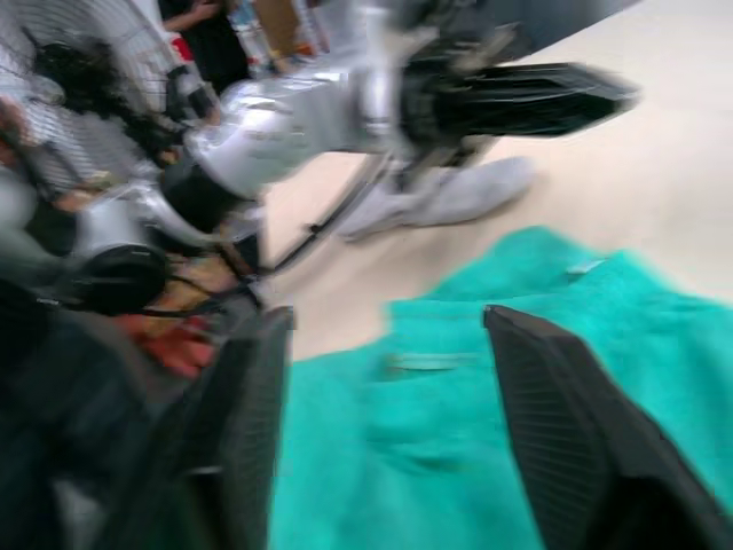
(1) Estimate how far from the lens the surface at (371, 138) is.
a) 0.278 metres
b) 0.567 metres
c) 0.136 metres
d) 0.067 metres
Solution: a)
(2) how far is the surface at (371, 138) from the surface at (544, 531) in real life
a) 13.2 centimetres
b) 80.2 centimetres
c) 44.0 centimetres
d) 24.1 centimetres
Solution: d)
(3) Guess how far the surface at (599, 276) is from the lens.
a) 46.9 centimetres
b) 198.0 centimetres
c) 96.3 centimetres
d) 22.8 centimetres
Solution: d)
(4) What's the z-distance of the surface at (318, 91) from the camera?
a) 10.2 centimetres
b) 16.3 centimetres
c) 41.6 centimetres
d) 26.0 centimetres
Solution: d)
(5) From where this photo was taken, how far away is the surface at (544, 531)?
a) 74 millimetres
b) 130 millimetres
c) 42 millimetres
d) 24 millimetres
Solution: a)
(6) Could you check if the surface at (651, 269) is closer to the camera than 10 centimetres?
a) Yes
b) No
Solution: b)
